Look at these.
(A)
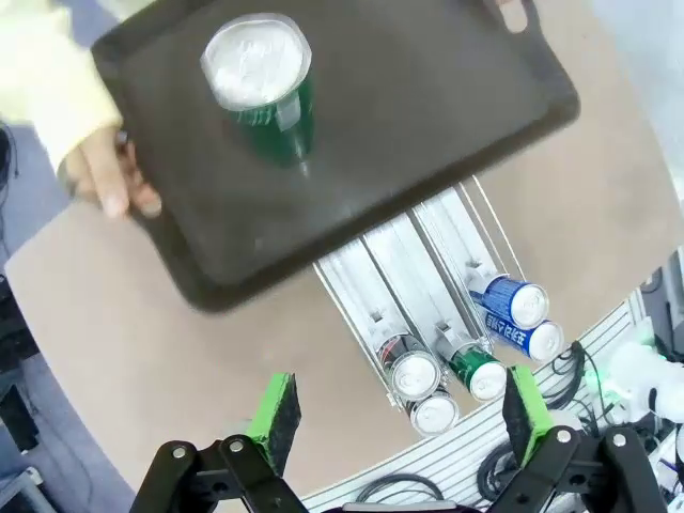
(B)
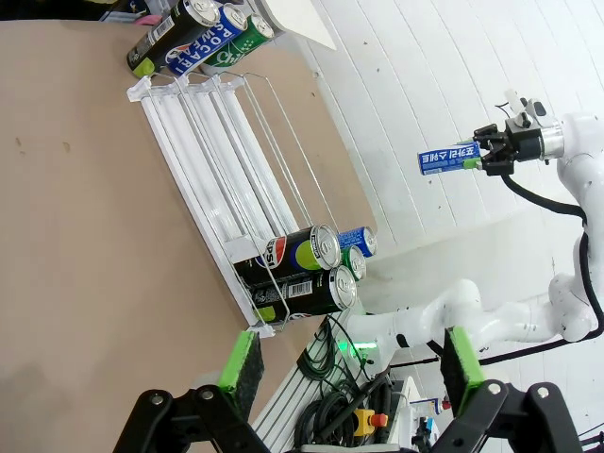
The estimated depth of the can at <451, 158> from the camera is 0.629 m.
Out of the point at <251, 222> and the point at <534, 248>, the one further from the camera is the point at <534, 248>.
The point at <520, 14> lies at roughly 1.340 m from the camera.
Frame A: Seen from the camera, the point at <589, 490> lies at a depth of 0.078 m.
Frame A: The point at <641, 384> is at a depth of 0.615 m.
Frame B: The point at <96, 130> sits 0.332 m from the camera.
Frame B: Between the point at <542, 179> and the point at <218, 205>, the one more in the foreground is the point at <218, 205>.
